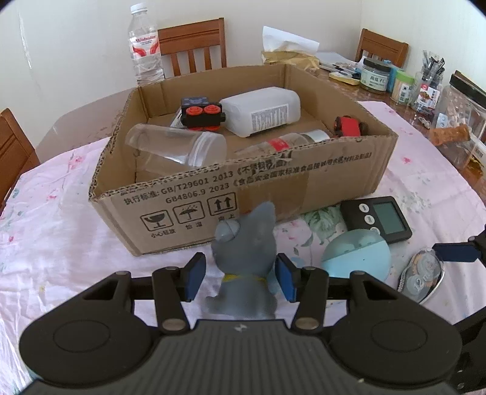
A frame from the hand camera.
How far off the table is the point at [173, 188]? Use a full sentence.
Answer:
Relative to the table, the height of the point at [173, 188] is 6.8 cm.
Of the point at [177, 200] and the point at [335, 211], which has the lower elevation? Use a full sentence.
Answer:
Of the point at [177, 200] and the point at [335, 211], the point at [335, 211] is lower.
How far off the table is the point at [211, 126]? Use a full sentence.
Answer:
Relative to the table, the height of the point at [211, 126] is 2.8 cm.
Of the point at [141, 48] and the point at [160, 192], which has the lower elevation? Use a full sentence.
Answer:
The one that's lower is the point at [160, 192].
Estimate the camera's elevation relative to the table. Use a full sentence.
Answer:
The lens's height over the table is 16.1 cm.
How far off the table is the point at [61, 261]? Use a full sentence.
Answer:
Measured up from the table, the point at [61, 261] is at 0.0 cm.
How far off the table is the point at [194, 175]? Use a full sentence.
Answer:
Measured up from the table, the point at [194, 175] is at 7.5 cm.
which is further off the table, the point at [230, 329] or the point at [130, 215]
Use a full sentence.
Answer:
Of the point at [230, 329] and the point at [130, 215], the point at [230, 329] is higher.
